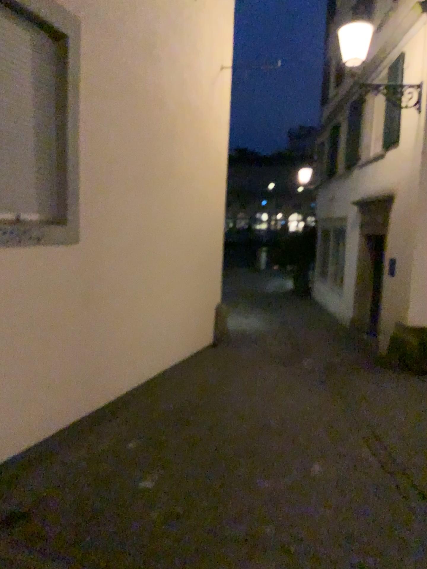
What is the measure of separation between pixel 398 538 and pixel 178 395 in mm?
2651

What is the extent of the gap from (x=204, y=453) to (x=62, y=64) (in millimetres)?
2906

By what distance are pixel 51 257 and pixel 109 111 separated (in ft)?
4.59

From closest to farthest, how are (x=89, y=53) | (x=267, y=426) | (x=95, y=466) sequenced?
(x=95, y=466) → (x=89, y=53) → (x=267, y=426)

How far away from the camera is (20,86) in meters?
2.94

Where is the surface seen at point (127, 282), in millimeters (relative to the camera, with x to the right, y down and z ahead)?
(-795, 37, 4418)

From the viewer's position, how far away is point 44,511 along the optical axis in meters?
2.55

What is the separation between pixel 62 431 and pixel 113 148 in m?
2.29

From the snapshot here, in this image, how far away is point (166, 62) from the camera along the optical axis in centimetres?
499

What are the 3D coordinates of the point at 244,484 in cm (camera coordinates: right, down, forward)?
(20, 130, 300)

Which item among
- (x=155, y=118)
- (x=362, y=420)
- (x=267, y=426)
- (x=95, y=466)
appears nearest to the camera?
(x=95, y=466)

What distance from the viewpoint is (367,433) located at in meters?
4.14

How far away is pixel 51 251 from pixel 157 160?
207 centimetres

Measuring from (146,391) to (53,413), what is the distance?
1.53 m

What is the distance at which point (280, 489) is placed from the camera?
298 cm

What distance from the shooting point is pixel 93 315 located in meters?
3.87

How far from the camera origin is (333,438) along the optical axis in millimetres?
3980

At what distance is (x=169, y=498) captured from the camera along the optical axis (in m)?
2.76

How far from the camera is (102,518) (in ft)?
8.24

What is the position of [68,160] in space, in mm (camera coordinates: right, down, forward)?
(-1021, -841, 3389)

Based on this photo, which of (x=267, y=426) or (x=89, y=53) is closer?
(x=89, y=53)

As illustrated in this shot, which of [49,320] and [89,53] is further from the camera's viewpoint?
[89,53]

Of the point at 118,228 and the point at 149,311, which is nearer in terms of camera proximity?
the point at 118,228
